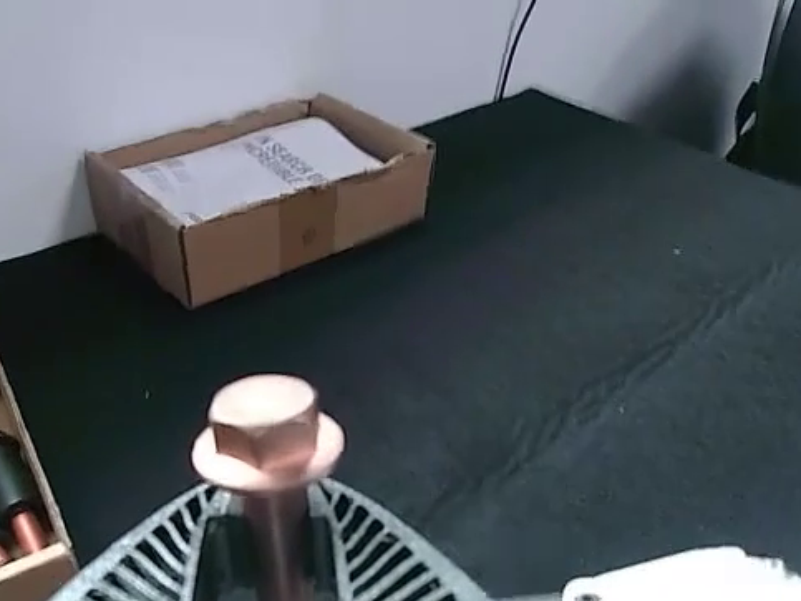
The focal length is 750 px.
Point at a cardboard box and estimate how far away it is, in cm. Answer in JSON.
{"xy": [204, 261], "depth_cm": 43.3}
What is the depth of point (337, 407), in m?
0.393
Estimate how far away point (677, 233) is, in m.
0.625
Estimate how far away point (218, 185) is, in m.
0.497
